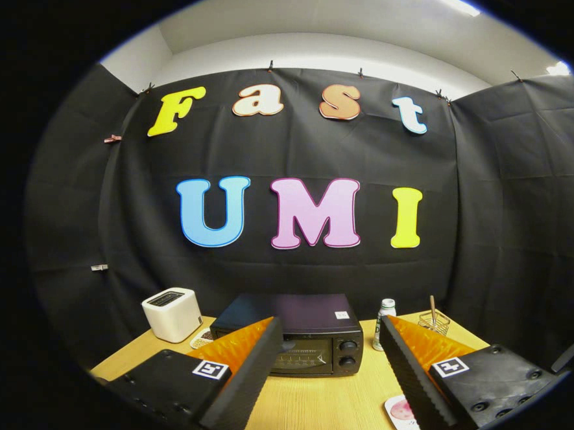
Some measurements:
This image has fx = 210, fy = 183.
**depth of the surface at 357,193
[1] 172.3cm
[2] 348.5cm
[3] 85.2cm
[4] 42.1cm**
[3]

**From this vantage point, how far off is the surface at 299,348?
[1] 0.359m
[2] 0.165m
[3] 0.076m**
[1]

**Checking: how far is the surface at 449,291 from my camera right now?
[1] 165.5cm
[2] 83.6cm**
[2]

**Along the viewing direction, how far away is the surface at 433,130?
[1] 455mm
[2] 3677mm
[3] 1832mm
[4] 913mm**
[4]

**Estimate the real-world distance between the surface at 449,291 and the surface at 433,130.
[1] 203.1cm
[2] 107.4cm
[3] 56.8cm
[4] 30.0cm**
[2]

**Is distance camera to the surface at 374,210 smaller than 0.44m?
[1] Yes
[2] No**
[2]

